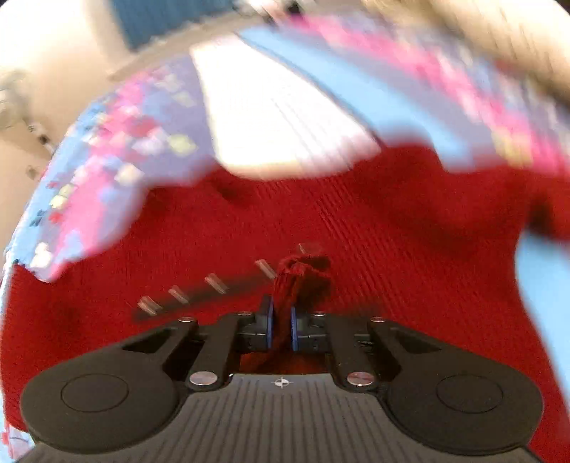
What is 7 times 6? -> Seven times six is 42.
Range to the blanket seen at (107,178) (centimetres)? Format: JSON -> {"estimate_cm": 40.3}
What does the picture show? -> A black gripper is at a bunched dark red cloth lying on a pale fabric with a multicolored pattern.
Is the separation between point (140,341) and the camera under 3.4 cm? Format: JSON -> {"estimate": false}
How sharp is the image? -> Soft and rather blurry
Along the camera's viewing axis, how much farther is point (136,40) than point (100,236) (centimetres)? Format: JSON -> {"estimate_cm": 113.0}
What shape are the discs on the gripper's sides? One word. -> Round
